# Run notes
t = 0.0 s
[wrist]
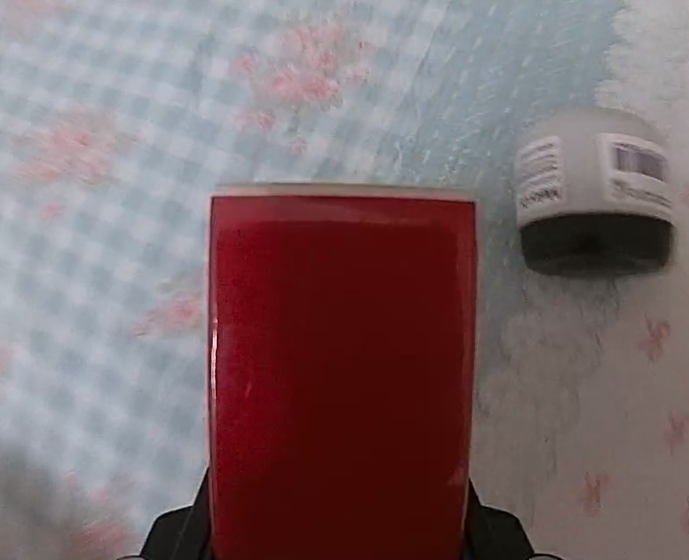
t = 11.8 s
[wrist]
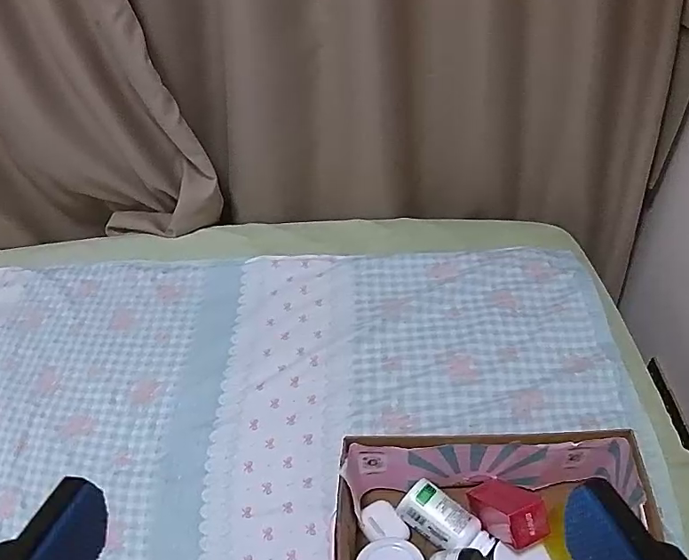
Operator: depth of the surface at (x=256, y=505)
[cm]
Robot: Around 56.9 cm.
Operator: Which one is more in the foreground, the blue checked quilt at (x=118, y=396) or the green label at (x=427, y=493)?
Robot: The green label, by the look of it.
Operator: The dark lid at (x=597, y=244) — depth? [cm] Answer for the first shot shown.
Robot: Around 16.5 cm.
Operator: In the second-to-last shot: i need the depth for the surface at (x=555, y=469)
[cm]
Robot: Estimated at 17.4 cm.
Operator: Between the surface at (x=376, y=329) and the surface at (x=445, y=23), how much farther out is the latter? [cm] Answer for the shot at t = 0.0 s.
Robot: Estimated 11.9 cm.
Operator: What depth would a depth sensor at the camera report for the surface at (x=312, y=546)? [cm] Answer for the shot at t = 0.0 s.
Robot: Approximately 8.1 cm.
